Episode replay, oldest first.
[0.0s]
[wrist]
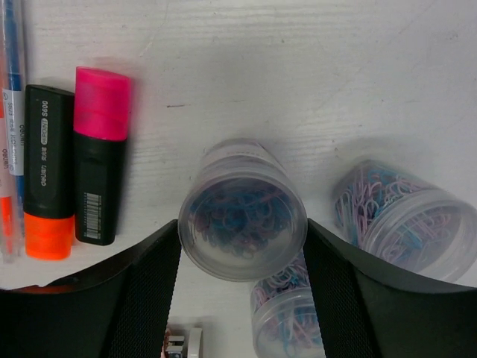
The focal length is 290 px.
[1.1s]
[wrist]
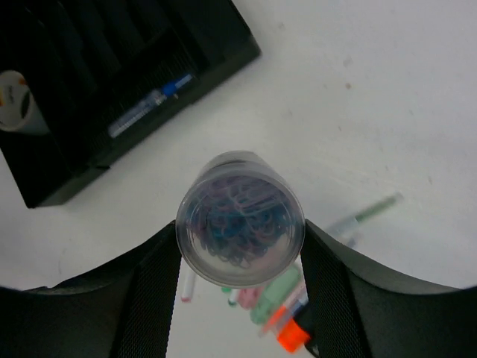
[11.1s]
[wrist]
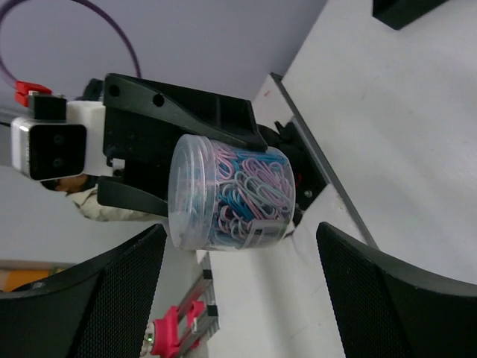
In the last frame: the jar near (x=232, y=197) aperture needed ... 0.05 metres
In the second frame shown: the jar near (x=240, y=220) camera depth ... 0.14 metres
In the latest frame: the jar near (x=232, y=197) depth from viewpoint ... 0.13 metres
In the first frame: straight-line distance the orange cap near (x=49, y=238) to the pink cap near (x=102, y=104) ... 0.09 metres
